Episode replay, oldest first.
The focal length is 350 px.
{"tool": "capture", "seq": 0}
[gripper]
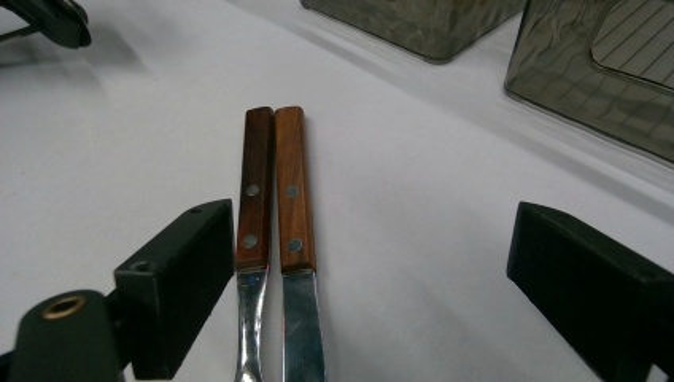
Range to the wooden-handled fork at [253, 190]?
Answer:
6.1 inches.
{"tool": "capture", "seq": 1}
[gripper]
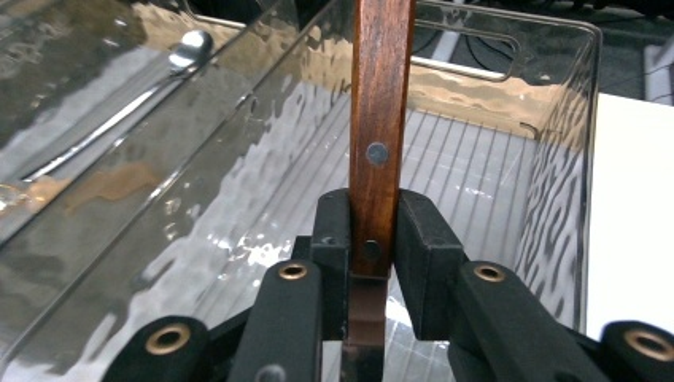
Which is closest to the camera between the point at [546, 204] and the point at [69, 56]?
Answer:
The point at [546, 204].
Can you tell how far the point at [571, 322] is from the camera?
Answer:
4.2 inches.
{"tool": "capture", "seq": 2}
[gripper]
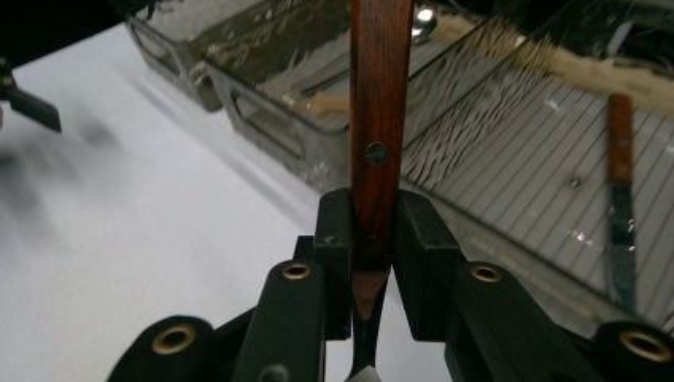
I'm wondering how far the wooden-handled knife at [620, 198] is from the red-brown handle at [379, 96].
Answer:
9.7 inches.
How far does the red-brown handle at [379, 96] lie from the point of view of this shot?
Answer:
3.2 inches.
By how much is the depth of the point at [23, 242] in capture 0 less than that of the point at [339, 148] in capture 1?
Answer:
3.1 inches.
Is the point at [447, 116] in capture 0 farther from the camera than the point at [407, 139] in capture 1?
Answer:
No.
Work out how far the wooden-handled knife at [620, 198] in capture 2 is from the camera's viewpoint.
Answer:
9.4 inches.
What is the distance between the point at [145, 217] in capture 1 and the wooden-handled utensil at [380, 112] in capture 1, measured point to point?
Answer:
4.2 inches.
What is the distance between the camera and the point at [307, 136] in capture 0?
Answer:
7.4 inches.
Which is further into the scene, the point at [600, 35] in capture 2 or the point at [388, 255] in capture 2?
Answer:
The point at [600, 35] in capture 2.
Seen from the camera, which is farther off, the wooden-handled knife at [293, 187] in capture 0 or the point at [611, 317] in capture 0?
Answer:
The wooden-handled knife at [293, 187] in capture 0.
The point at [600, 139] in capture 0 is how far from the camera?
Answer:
6.4 inches.
